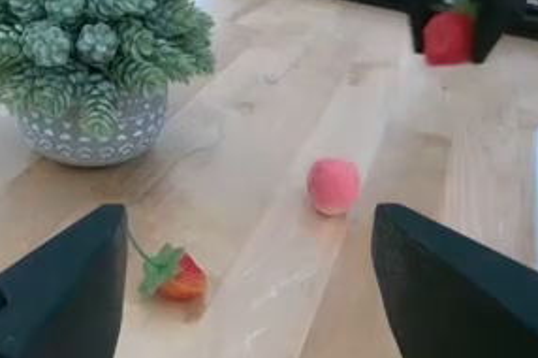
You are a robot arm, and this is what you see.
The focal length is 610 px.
With zero at the image's left edge, would a horizontal ruler reading at the pink-red ball exceed one at the strawberry at (177, 281)? Answer: yes
If the image were mirrored left-to-right, which side would the pink-red ball be on relative to the strawberry at (177, 281), left or right? Answer: left
If the items were numbered upward starting from the bottom of the picture, which of the pink-red ball or the strawberry at (177, 281) gets the smaller number? Answer: the strawberry
If you index the photo as a matrix with rows counted from the top, does the strawberry at (177, 281) sit in a later row than the pink-red ball? Answer: yes
